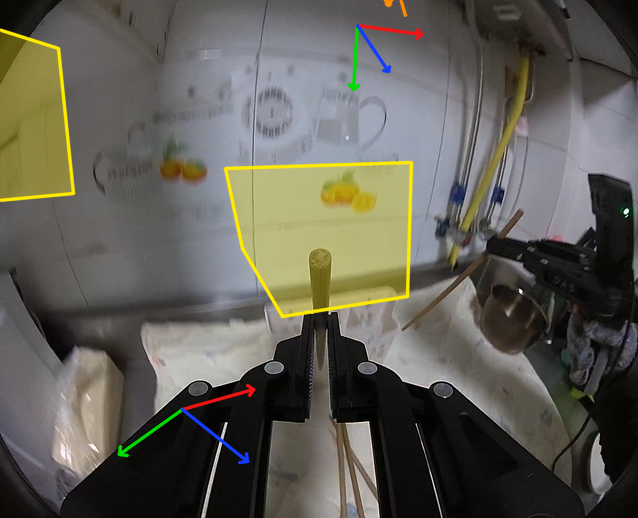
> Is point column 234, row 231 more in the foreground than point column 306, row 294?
yes
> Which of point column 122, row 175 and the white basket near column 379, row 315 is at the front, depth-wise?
point column 122, row 175
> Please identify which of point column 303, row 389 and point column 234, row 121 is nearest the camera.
point column 303, row 389
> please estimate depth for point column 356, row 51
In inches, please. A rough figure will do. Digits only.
10
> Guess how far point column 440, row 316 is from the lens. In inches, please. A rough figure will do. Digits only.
21
